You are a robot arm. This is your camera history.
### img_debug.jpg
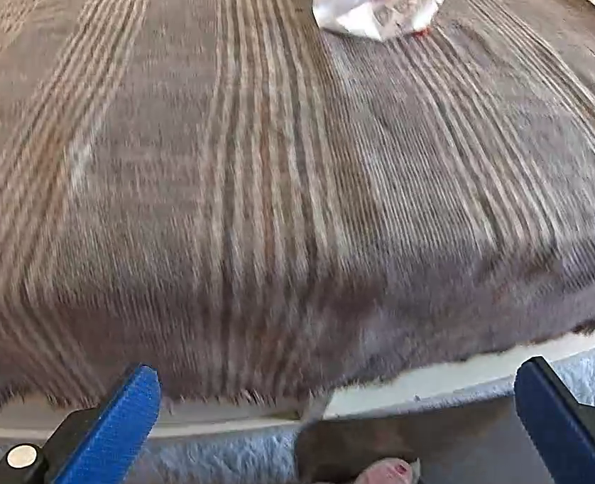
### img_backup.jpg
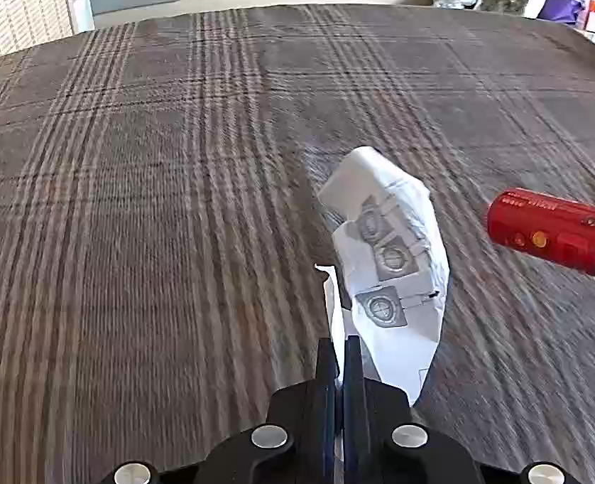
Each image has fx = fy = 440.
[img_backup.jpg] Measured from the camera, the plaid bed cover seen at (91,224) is 0.234 meters away.
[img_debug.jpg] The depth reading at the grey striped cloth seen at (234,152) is 0.208 meters.
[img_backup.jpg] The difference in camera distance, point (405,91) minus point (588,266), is 0.179 meters.
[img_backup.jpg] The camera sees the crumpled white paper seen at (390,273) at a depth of 0.141 meters.
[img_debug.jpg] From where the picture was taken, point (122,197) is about 0.187 meters away.
